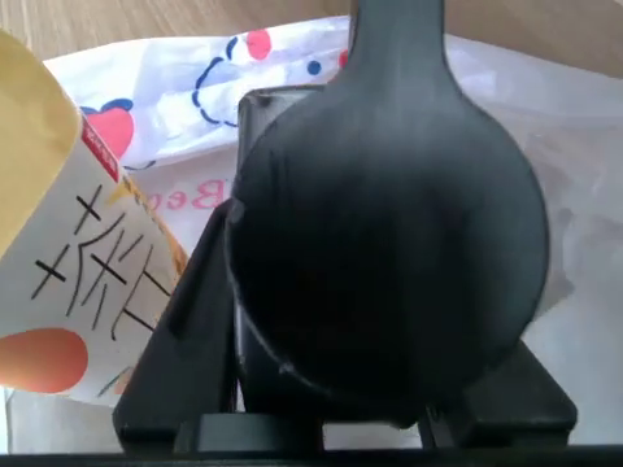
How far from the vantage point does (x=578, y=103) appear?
13.4 cm

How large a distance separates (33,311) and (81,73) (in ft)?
0.396

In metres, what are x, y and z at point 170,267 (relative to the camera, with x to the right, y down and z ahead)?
(-0.040, 0.010, 0.118)

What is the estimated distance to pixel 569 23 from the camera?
249mm

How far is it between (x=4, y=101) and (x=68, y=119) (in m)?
0.012

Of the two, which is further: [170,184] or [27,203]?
[170,184]

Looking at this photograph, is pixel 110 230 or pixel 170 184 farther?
pixel 170 184

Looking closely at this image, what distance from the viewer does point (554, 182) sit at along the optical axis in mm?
147

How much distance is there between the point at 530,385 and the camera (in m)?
0.076

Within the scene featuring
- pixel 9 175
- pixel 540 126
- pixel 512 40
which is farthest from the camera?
pixel 512 40

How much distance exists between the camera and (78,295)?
0.086 meters

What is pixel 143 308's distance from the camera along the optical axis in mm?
106

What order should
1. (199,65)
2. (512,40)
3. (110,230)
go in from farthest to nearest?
(512,40) → (199,65) → (110,230)

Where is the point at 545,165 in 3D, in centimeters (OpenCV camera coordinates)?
(7.7, -2.3, 14.7)

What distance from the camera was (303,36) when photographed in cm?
16.6

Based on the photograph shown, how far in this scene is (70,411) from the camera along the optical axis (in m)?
0.147

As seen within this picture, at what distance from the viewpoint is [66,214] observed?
0.079m

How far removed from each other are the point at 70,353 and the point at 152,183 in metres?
0.106

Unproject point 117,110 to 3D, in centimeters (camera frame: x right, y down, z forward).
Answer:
(-7.9, -5.0, 16.6)

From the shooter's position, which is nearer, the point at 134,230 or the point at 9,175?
the point at 9,175

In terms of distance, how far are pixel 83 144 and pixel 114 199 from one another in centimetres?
1.4
